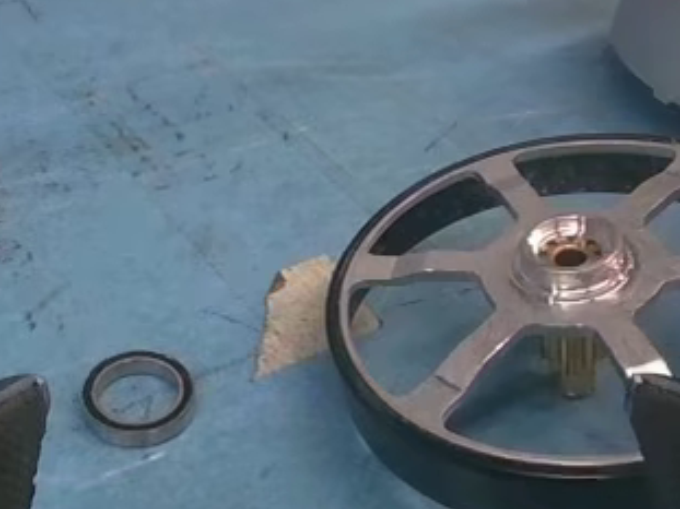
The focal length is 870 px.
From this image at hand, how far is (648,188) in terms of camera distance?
16.0cm

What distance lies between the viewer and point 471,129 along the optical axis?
238 mm

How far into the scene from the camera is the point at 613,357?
0.443ft

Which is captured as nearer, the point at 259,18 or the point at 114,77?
the point at 114,77

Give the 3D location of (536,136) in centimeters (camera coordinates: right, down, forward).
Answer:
(5.1, -3.0, 23.8)

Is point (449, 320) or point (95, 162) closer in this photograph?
point (449, 320)

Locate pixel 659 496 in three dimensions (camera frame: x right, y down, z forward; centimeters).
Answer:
(3.5, 2.7, 9.5)

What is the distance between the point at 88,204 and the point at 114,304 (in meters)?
0.036

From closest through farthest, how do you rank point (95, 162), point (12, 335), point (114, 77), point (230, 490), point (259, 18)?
point (230, 490) < point (12, 335) < point (95, 162) < point (114, 77) < point (259, 18)

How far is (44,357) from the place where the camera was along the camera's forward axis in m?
0.160

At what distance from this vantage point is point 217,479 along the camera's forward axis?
14.2 centimetres

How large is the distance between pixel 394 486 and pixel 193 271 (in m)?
0.066

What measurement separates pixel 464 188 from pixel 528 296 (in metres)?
0.033

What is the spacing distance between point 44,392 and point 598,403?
10.4 cm

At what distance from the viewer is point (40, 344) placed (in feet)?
0.532

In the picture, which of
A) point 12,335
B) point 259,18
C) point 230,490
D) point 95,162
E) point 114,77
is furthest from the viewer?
point 259,18

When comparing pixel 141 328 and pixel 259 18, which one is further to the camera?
pixel 259 18

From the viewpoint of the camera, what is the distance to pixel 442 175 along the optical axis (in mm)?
175

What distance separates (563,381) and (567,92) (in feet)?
0.401

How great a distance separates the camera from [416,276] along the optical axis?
0.157 m

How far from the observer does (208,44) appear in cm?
26.3

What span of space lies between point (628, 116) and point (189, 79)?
0.121m

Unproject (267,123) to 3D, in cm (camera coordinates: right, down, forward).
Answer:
(-1.9, -3.4, 23.1)
